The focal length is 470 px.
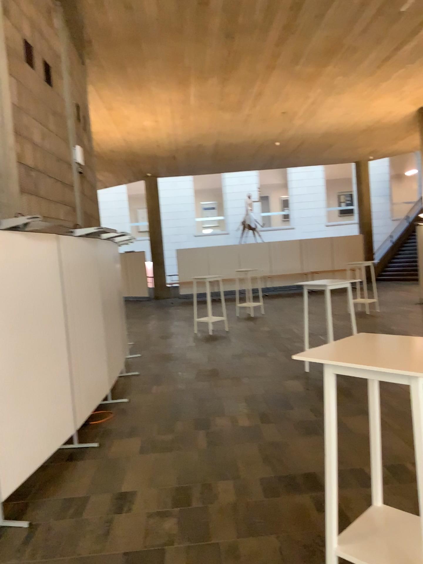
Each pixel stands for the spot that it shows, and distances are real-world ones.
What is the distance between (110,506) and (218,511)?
0.73 m

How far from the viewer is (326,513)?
6.66 feet

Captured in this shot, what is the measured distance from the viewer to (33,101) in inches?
176

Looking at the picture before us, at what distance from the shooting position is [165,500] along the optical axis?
316 centimetres

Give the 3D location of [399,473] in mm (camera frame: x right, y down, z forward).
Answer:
(1292, 1358, 3213)

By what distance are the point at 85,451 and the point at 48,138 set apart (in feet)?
10.3

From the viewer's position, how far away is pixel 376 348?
2.08 metres

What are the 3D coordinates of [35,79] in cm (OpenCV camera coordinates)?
(-170, -191, 455)

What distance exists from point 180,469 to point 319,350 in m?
2.05

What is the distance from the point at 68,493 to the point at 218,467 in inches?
43.4

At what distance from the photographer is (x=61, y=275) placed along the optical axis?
4250 mm

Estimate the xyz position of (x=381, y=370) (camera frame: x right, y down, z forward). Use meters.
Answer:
(0.66, 0.36, 1.80)

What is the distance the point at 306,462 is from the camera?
3.51m

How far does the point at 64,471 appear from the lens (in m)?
3.68

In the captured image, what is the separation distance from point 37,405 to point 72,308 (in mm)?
1113

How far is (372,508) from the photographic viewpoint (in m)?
2.34

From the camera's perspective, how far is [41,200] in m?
4.56
